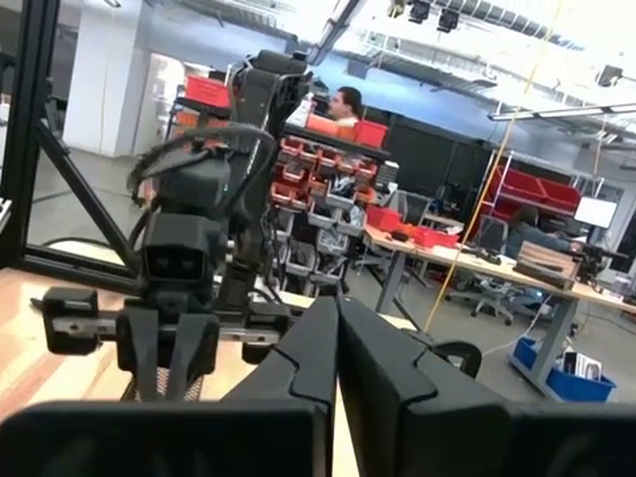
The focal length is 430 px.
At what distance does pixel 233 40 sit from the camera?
4871mm

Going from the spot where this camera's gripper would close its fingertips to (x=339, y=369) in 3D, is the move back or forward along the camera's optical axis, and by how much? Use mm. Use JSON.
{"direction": "back", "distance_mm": 20}

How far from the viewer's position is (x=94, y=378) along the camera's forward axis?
0.456m

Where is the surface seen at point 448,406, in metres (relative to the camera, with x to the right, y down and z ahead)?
(0.017, 0.021, 0.055)

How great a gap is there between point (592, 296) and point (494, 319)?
147.2 centimetres

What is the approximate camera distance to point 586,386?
2776 millimetres

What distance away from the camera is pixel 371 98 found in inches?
200.14

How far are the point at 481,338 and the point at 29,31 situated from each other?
3.503m

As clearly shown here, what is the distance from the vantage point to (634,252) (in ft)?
16.256

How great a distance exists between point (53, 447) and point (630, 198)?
613.8 cm

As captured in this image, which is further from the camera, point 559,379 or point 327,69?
point 327,69

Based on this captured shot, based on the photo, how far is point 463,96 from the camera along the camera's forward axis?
5094 millimetres

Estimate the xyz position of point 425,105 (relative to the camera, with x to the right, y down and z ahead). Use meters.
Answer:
(1.257, -1.563, 5.087)

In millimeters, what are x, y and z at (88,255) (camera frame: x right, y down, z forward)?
(-415, 30, 743)

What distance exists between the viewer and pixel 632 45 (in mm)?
4045

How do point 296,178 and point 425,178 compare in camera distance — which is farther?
point 425,178

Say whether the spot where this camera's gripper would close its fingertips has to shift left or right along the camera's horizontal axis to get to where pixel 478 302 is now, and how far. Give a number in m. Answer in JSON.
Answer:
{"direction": "right", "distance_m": 1.515}

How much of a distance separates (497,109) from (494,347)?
9.976 feet

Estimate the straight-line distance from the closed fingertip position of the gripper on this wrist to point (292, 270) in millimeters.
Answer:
2319

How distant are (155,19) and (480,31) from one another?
3547 mm

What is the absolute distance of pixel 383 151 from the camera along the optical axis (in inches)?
96.78

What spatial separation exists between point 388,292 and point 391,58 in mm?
3199

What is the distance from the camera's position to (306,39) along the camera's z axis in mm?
4899

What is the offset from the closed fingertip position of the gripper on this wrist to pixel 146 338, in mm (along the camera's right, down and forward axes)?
(-125, 51, 182)

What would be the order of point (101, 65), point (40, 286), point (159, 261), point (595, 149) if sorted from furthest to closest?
point (595, 149)
point (101, 65)
point (40, 286)
point (159, 261)

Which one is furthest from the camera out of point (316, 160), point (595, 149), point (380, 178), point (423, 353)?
point (595, 149)

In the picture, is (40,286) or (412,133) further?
(412,133)
